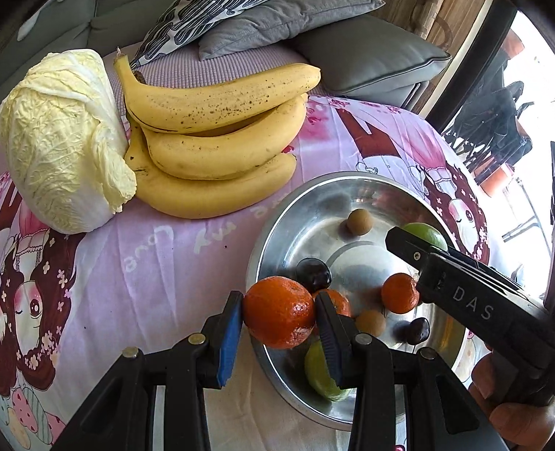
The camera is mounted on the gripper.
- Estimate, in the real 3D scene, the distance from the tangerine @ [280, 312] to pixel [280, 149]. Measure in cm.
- Approx. 14.3 cm.
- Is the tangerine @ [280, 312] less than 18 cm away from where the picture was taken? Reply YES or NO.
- YES.
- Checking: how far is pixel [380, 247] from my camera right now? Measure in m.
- Approx. 0.215 m.
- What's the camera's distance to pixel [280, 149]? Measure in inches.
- Approx. 7.6 in.
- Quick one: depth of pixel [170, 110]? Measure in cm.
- Approx. 13.1 cm.
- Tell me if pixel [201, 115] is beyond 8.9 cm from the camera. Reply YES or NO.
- YES.
